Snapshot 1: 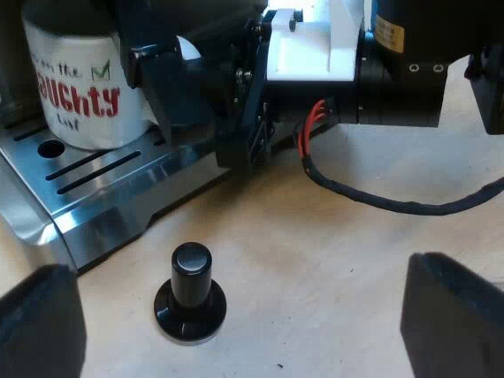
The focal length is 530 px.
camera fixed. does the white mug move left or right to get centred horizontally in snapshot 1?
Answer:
right
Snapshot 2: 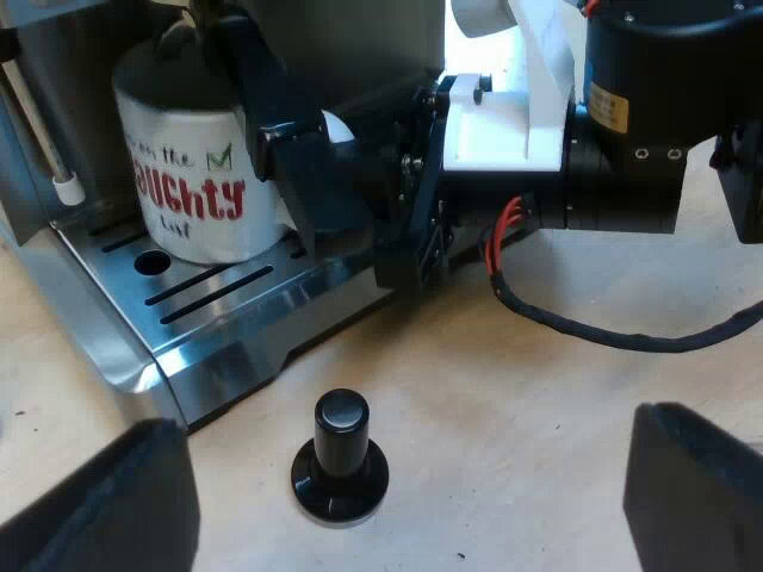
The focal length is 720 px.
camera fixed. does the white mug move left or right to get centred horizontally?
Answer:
right
